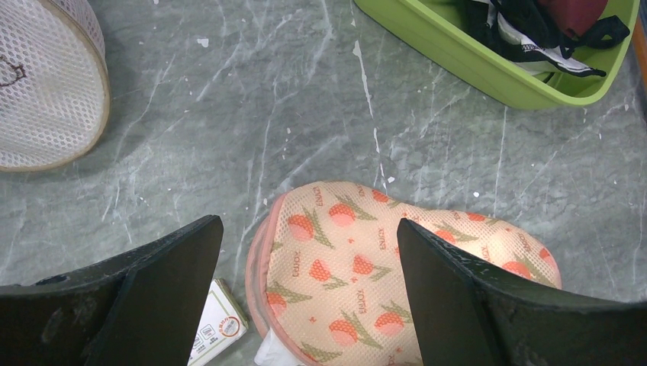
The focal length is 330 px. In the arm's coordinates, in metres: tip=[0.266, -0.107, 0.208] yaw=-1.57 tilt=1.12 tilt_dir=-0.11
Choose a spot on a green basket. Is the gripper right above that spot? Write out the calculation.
Green basket: pixel (425, 22)
Where the gripper would land: (281, 239)
Offset right in the image ≈ 0.142 m
Offset up in the image ≈ 0.230 m
Image right, in the arm's axes = (cos(yaw), sin(yaw)) = (cos(-1.57), sin(-1.57)) = (0.001, -1.000)
Image up, in the arm's axes = (-sin(yaw), cos(yaw)) = (1.000, 0.001)
Move = offset right × image right + offset up × image up = 0.142 × (0.001, -1.000) + 0.230 × (1.000, 0.001) = (0.230, -0.142) m
New position = tip + move = (0.266, -0.107) + (0.230, -0.142) = (0.496, -0.249) m
Length of the move = √(0.230² + (-0.142)²) = 0.270 m
Lined up (within 0.02 m)? 0.270 ≥ 0.02, so no
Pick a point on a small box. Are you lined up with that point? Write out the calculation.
Small box: pixel (223, 325)
Where the gripper would land: (281, 239)
Offset right in the image ≈ -0.046 m
Offset up in the image ≈ -0.074 m
Image right, in the arm's axes = (cos(yaw), sin(yaw)) = (cos(-1.57), sin(-1.57)) = (0.001, -1.000)
Image up, in the arm's axes = (-sin(yaw), cos(yaw)) = (1.000, 0.001)
Move = offset right × image right + offset up × image up = -0.046 × (0.001, -1.000) + (-0.074) × (1.000, 0.001) = (-0.074, 0.046) m
New position = tip + move = (0.266, -0.107) + (-0.074, 0.046) = (0.192, -0.061) m
Length of the move = √((-0.074)² + 0.046²) = 0.087 m
Lined up (within 0.02 m)? 0.087 ≥ 0.02, so no
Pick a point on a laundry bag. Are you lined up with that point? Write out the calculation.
Laundry bag: pixel (329, 304)
Where the gripper would land: (281, 239)
Offset right in the image ≈ 0.046 m
Offset up in the image ≈ -0.057 m
Image right, in the arm's axes = (cos(yaw), sin(yaw)) = (cos(-1.57), sin(-1.57)) = (0.001, -1.000)
Image up, in the arm's axes = (-sin(yaw), cos(yaw)) = (1.000, 0.001)
Move = offset right × image right + offset up × image up = 0.046 × (0.001, -1.000) + (-0.057) × (1.000, 0.001) = (-0.057, -0.046) m
New position = tip + move = (0.266, -0.107) + (-0.057, -0.046) = (0.209, -0.153) m
Length of the move = √((-0.057)² + (-0.046)²) = 0.073 m
Lined up (within 0.02 m)? 0.073 ≥ 0.02, so no
